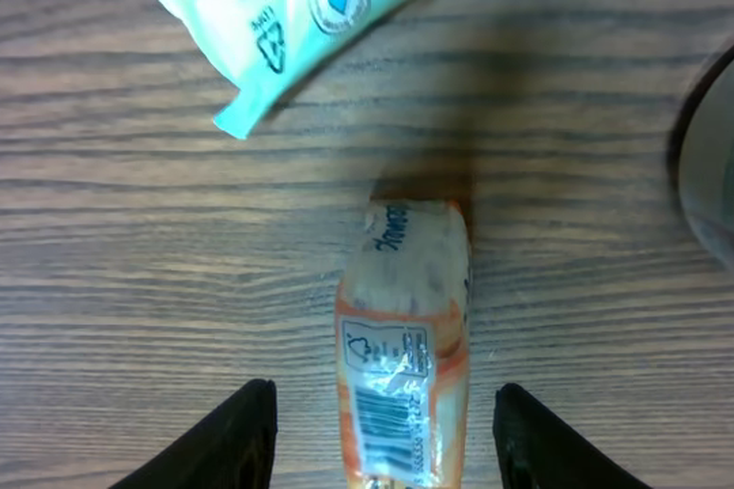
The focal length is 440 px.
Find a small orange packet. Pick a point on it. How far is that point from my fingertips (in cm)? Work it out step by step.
Where the fingertips would meet: at (388, 404), depth ≈ 9.5 cm
Small orange packet: at (404, 360), depth ≈ 8.1 cm
Forward = object depth - fingertip depth = 8.1 - 9.5 = -1.4 cm
Right of the fingertips ≈ 0.3 cm
Down from the fingertips ≈ -1.3 cm
Straight-line distance = √(forward² + right² + down²) = √((-1.4)² + 0.3² + (-1.3)²) = 1.9 cm
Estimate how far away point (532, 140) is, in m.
0.113
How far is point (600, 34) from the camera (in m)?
0.101
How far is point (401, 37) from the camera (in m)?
0.106
